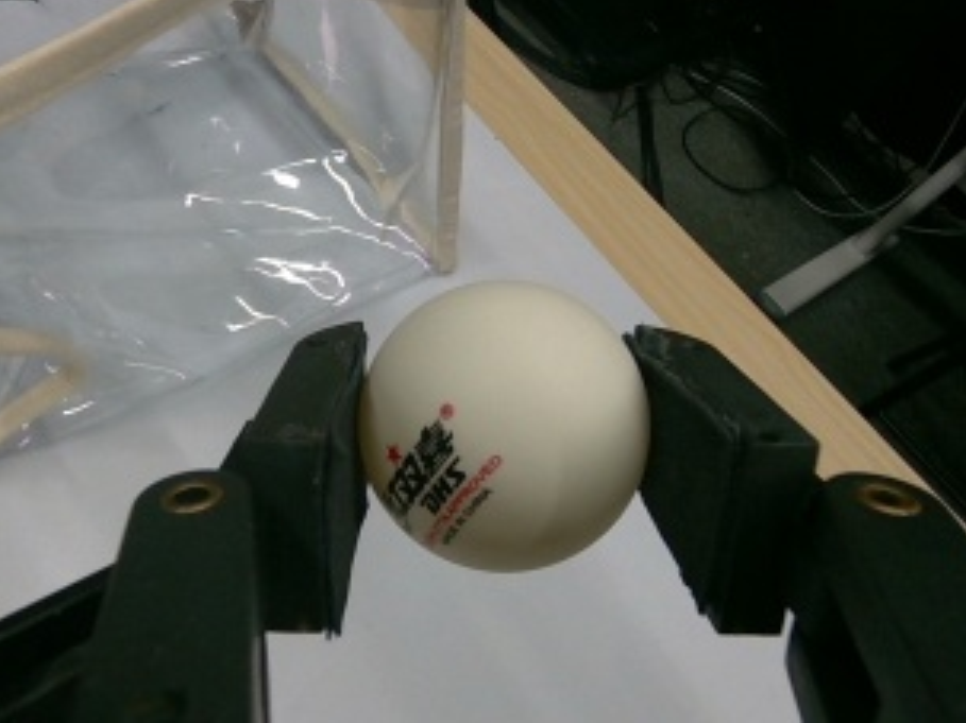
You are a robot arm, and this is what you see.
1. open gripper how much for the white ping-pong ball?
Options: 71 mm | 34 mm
34 mm
